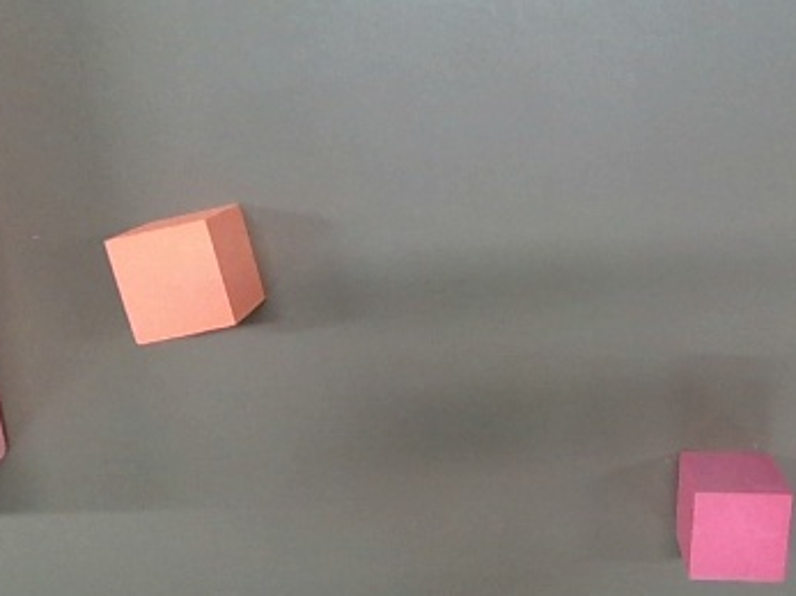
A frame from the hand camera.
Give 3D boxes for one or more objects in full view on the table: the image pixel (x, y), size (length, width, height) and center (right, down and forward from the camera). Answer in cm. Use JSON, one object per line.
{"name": "orange cube", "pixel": [180, 276], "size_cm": [6.5, 6.5, 6.6], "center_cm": [-11.7, -1.9, 54.8]}
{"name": "pink cube", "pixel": [732, 507], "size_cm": [6.4, 6.4, 6.1], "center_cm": [20.5, 13.3, 53.8]}

